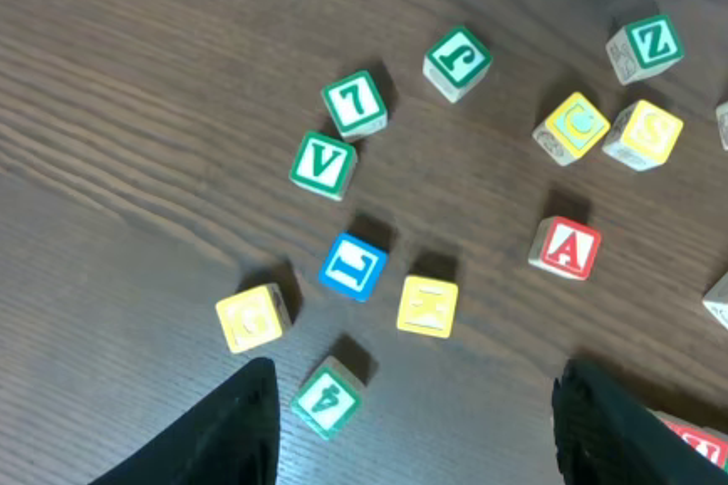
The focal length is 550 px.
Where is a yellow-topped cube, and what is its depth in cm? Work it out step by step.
Pixel: (646, 131)
Endpoints: (627, 165), (658, 108)
Size in pixels = √((658 − 627)² + (165 − 108)²) = 65 px
Real size ≈ 3.8 cm
Depth = focal length × real size ÷ size in pixels = 550 × 3.8 ÷ 65 = 32.2 cm
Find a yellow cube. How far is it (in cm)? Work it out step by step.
Pixel: (430, 296)
Endpoints: (422, 332), (433, 279)
Size in pixels = √((433 − 422)² + (332 − 279)²) = 54 px
Real size ≈ 3.0 cm
Depth = focal length × real size ÷ size in pixels = 550 × 3.0 ÷ 54 = 30.6 cm
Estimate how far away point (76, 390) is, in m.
0.324
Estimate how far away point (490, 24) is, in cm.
35.8
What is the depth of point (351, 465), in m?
0.324
